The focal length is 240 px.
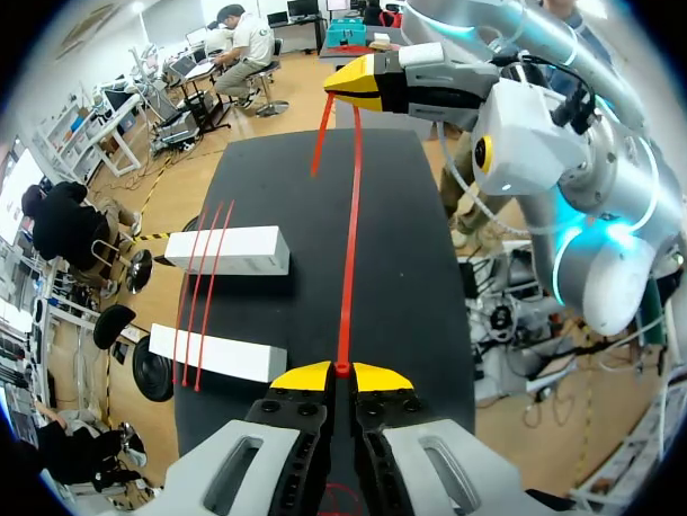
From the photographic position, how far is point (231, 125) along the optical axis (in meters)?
2.092

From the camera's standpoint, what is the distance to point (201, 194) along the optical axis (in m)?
1.690

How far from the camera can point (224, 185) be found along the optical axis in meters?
0.650

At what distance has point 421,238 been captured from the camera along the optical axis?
21.88 inches

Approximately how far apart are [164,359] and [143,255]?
1150 millimetres

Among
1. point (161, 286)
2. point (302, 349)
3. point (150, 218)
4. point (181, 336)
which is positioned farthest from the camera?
point (150, 218)

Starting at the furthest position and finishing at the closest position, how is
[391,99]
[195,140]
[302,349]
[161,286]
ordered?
[195,140]
[161,286]
[302,349]
[391,99]

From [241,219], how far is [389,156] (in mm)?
470

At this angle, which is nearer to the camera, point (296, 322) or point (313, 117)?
point (296, 322)

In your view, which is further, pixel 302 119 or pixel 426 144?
pixel 302 119

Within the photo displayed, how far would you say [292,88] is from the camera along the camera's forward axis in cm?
238.0

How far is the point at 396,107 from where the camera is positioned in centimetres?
16.4

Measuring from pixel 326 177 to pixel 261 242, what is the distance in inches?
12.06

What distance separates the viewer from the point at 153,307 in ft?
4.235

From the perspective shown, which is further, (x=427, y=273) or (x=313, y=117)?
(x=313, y=117)

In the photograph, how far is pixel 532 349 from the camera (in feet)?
2.579

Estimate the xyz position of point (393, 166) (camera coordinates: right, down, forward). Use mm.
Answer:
(148, -272, 660)

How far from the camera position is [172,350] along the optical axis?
0.341 metres

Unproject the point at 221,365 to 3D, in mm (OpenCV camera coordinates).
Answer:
(-207, 181, 335)

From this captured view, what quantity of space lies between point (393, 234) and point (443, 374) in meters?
0.339

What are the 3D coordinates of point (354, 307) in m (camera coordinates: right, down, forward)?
(0.022, 0.102, 0.490)

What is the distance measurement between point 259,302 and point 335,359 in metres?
0.205

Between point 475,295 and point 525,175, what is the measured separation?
121.0cm
